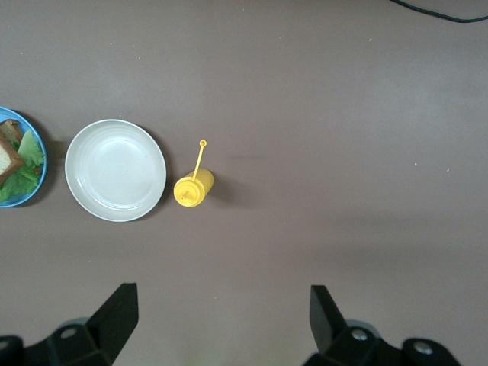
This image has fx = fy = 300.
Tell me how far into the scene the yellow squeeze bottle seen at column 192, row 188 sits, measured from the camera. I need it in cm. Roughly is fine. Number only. 43
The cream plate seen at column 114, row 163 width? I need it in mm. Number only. 195
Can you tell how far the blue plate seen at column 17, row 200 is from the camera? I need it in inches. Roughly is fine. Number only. 23
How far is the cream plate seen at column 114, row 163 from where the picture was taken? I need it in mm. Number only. 581
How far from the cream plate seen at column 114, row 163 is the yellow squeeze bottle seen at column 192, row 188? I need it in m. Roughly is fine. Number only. 0.24
